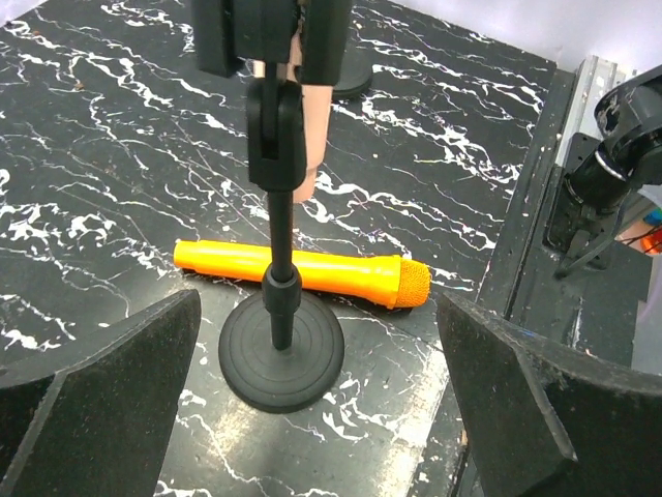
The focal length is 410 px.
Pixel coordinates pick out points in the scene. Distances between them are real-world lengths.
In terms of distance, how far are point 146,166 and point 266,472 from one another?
1.102 feet

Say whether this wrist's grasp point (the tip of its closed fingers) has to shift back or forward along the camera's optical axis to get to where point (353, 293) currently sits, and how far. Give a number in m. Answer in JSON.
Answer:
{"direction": "forward", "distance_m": 0.217}

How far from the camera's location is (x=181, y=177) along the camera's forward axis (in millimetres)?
444

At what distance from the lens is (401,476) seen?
0.318m

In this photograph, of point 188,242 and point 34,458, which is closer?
point 34,458

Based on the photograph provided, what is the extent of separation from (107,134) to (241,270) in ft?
0.839

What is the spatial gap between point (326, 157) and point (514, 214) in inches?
8.93

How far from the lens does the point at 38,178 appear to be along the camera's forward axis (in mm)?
428

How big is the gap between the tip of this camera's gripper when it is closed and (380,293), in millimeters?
214

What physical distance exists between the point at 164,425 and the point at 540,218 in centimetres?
46.5

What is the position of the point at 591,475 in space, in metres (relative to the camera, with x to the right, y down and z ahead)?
(0.046, 0.039, 0.069)

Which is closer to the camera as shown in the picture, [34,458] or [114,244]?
[34,458]

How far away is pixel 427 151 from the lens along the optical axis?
0.496 meters

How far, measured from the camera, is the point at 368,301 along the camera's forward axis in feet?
1.280

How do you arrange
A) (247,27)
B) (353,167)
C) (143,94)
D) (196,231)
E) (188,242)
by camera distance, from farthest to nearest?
(143,94)
(353,167)
(196,231)
(188,242)
(247,27)

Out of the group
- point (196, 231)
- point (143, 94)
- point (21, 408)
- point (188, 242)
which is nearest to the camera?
point (21, 408)

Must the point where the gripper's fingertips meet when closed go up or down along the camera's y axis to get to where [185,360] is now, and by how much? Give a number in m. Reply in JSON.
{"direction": "down", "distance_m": 0.019}

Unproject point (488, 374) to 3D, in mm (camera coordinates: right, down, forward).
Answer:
(44, 32, 106)

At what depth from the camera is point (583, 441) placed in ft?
0.223

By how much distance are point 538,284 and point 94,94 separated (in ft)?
1.844

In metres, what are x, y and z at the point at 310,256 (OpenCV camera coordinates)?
(-0.011, 0.004, 0.372)

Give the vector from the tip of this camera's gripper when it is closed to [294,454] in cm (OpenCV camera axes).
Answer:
(-2.1, 14.2, 17.0)

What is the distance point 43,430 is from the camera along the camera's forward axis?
66 mm

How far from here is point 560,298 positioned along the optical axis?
412mm

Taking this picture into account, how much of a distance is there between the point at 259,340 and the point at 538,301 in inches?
11.10

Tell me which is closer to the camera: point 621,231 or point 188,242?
point 188,242

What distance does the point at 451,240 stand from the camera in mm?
435
